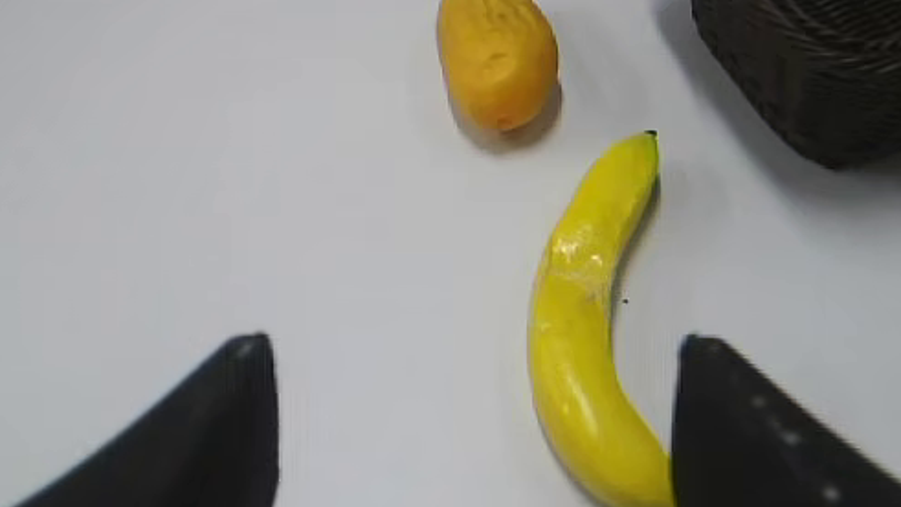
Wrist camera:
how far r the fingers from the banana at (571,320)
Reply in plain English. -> That's about 25.8cm.
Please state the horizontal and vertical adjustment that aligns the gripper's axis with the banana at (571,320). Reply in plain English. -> It's 4.3cm right and 11.9cm down.
